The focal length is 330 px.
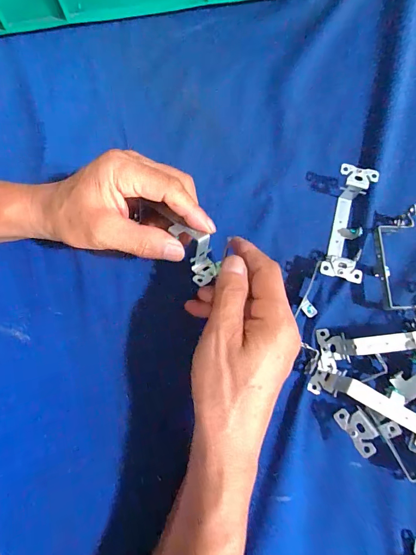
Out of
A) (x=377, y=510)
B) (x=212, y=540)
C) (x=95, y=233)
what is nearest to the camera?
(x=212, y=540)

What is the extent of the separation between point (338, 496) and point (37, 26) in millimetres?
538

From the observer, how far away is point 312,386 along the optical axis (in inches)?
10.97

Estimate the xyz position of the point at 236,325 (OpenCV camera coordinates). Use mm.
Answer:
(19, 31, 218)

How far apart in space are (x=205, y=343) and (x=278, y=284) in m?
0.064

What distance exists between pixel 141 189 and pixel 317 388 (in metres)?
0.210

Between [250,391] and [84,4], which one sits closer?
[250,391]

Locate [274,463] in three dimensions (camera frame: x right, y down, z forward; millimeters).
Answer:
(51, 144, 268)

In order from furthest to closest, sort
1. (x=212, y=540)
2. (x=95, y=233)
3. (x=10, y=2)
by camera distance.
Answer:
(x=10, y=2), (x=95, y=233), (x=212, y=540)

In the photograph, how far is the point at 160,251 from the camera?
244 millimetres

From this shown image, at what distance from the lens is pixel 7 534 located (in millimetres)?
259

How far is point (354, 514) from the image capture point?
10.16 inches

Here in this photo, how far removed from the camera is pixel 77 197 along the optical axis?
23.3 cm

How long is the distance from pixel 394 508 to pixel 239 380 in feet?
0.557

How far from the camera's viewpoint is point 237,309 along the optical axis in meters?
0.222

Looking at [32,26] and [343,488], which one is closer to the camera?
[343,488]

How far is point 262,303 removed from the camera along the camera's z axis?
8.78 inches

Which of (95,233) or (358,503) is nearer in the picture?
(95,233)

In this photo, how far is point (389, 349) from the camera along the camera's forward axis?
0.255 meters

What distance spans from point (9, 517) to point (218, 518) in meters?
0.181

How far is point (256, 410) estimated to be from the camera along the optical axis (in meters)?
0.207

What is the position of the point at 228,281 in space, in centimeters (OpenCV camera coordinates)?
(1.4, 0.3, 23.2)

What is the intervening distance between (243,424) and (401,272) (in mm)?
201
